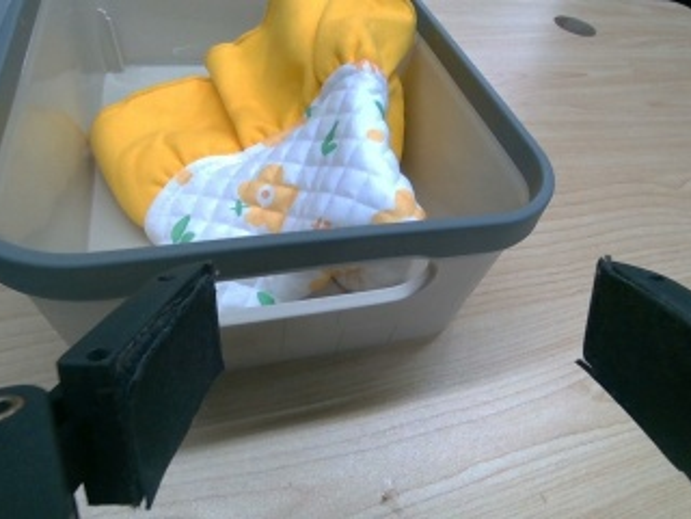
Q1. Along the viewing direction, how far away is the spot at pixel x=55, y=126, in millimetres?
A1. around 209 mm

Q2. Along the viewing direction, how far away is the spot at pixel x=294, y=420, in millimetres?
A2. around 192 mm

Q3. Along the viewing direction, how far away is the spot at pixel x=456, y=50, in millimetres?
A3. around 228 mm

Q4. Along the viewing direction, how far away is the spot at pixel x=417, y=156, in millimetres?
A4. around 266 mm

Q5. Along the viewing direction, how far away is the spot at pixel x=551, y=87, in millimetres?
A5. around 415 mm

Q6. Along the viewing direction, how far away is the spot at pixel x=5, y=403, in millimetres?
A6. around 62 mm

